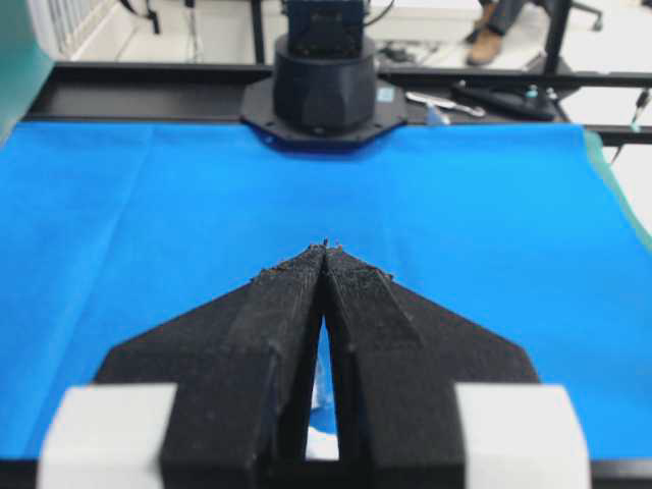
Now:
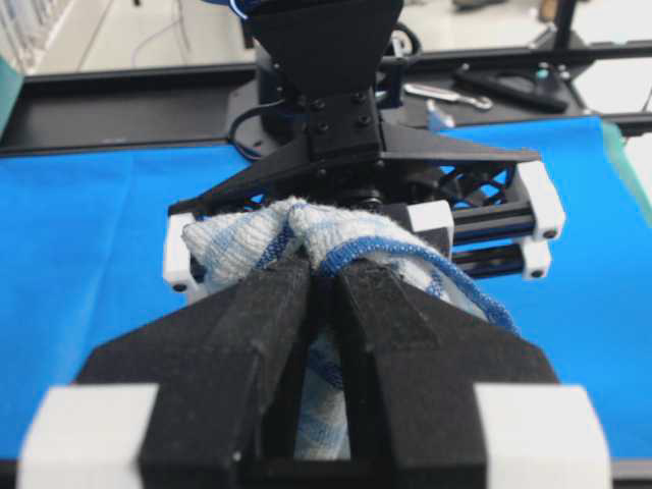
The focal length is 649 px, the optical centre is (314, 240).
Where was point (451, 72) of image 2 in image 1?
[450, 86]
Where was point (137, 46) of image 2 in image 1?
hidden
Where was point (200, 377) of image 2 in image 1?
on the gripper
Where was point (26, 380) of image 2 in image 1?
[44, 292]
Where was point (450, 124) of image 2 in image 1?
[446, 122]
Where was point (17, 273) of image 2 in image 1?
[40, 211]
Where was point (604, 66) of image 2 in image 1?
[589, 92]
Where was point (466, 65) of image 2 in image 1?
[463, 81]
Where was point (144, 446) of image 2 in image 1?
on the gripper
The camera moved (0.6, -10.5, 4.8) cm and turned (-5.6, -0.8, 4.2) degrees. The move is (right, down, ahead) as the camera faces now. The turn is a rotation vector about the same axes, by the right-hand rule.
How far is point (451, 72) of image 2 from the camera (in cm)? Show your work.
Match in image 1: (450, 86)
Lens distortion: small
Corrected for the turn = (450, 86) rotated by (5.6, 0.8, -4.2) degrees = (449, 6)
Parallax in y = 6 - 72 = -66 px
Pixels from centre = 6 - 240 = -234 px
Depth = (focal length × move down - pixels from centre × move ahead) / parallax = (649 × (-10.5) - (-234) × 4.8) / (-66) = (-6814.5 - (-1123.2)) / (-66) = -5691.3 / (-66) = 86.2 cm
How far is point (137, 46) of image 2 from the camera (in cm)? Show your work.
Match in image 1: hidden, so can't triangulate
Depth ≈ 261.3 cm
